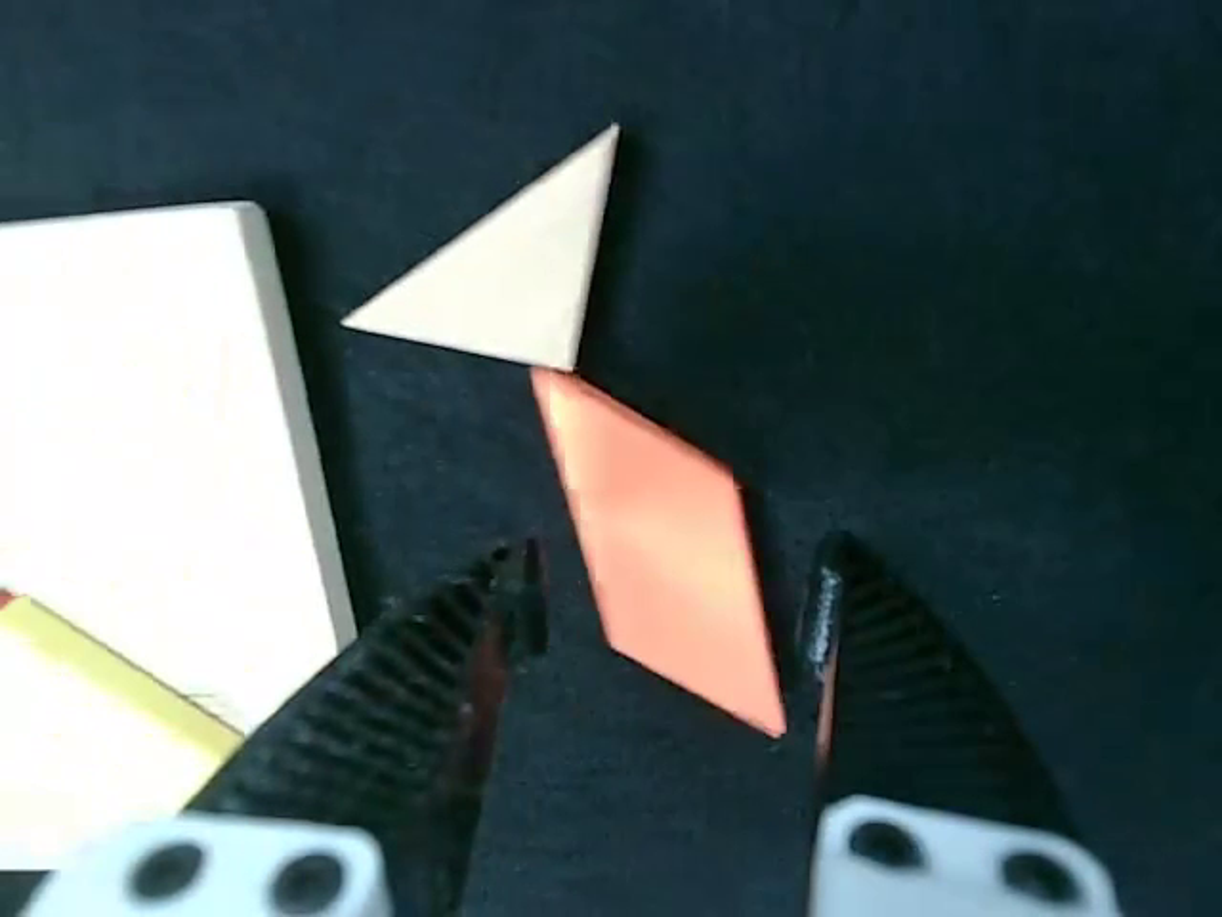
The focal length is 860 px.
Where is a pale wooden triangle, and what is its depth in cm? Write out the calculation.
Location: (512, 270)
Edge pixels: (478, 222), (576, 356)
Apparent span = √((576 - 478)² + (356 - 222)²) = 166 px
True span ≈ 2.4 cm
Depth = focal length · true span / apparent span = 860 · 2.4 / 166 = 12.4 cm
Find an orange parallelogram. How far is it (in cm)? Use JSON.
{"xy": [661, 545], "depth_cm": 14.4}
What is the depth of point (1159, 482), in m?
0.139
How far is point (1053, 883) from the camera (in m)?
0.075
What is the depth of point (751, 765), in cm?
16.1
